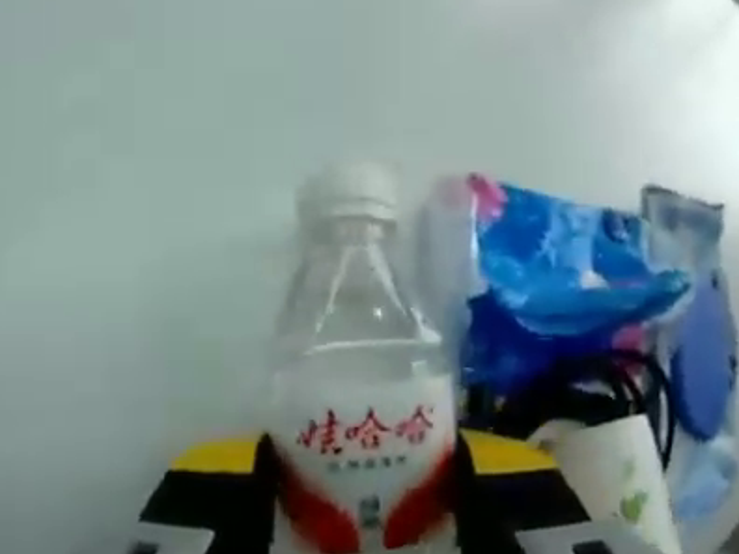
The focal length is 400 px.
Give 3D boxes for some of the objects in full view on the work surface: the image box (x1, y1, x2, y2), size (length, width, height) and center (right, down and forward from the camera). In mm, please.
- blue plastic package: [461, 175, 692, 394]; [120, 85, 42]; [88, 0, 157] mm

